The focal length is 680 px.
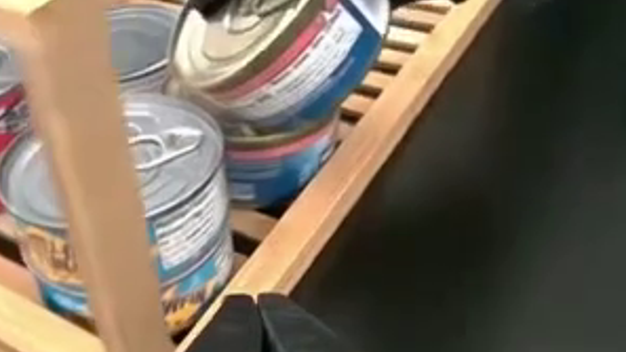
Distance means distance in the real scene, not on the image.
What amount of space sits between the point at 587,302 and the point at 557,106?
0.136 metres

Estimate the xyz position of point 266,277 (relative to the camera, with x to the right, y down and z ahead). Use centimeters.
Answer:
(-1.9, 4.0, 27.2)

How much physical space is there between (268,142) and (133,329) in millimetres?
134

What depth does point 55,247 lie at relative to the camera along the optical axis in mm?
220

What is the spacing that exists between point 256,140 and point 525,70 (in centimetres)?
19.1

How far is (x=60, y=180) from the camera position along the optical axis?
0.145 m

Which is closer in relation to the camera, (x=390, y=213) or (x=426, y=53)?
(x=390, y=213)

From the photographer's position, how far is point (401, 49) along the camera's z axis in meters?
0.436

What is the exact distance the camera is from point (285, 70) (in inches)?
10.38

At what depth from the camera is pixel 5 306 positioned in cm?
24.1

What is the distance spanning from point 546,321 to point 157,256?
0.154m

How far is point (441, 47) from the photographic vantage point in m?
0.410

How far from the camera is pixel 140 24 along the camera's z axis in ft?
1.148

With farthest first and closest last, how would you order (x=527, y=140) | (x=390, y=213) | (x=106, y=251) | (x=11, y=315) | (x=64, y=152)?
(x=527, y=140), (x=390, y=213), (x=11, y=315), (x=106, y=251), (x=64, y=152)

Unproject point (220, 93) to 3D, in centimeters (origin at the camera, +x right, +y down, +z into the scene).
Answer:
(-3.7, -3.2, 27.0)

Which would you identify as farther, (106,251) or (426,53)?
(426,53)

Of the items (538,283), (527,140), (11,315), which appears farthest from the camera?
(527,140)

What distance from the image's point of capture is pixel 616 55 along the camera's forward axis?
0.428 m

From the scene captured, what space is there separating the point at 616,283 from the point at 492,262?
46 millimetres

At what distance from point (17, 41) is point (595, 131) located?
31.4 centimetres

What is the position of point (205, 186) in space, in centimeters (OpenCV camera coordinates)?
(-3.8, 0.4, 23.9)

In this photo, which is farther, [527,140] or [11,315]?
[527,140]

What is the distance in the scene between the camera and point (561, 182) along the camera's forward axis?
1.129 feet
